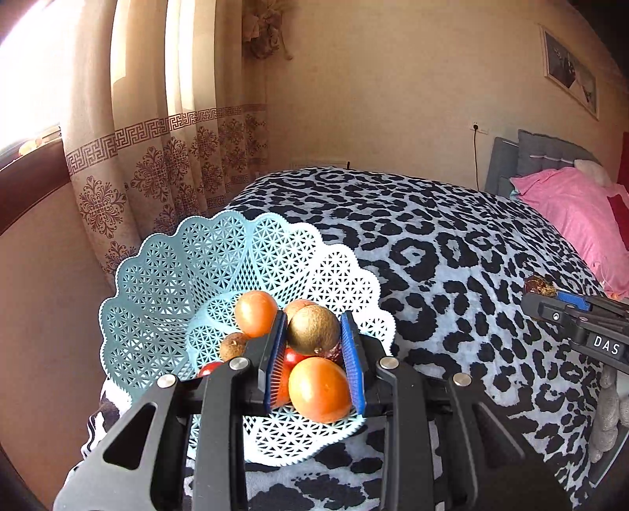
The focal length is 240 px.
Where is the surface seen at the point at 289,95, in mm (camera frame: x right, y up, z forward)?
(-150, 1076, 1345)

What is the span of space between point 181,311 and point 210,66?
986mm

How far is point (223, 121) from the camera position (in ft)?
3.23

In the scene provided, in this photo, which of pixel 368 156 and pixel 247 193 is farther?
pixel 368 156

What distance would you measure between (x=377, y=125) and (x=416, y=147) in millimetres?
317

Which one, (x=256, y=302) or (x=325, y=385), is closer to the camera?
(x=325, y=385)

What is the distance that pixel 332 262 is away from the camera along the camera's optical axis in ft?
0.75

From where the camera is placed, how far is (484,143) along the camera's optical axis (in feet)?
4.33

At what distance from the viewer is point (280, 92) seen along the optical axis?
1332mm

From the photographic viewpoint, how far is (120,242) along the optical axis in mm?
419

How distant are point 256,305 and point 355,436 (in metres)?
0.12

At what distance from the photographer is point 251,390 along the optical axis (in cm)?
7.2

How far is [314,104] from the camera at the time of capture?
1374 mm

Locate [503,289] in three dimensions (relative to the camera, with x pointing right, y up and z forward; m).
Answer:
(0.253, -0.042, 0.247)

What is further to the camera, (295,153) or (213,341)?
(295,153)

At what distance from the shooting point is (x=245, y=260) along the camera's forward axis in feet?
0.79

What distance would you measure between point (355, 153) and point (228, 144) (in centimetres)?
86.8
